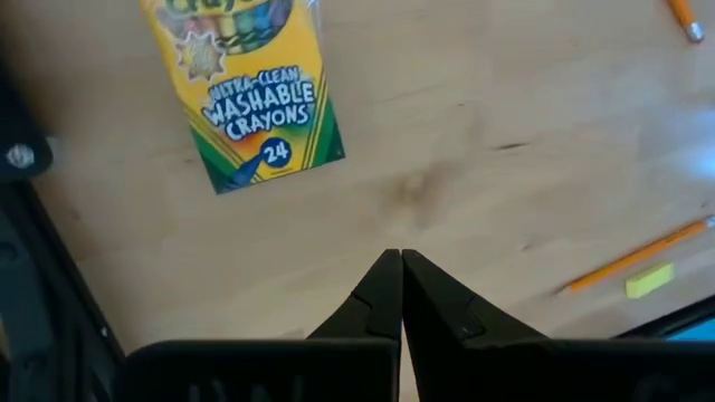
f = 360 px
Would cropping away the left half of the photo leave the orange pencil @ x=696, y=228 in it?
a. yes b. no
a. yes
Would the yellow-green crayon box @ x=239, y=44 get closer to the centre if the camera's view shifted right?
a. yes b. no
b. no
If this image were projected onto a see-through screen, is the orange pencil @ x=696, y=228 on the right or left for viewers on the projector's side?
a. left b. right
b. right
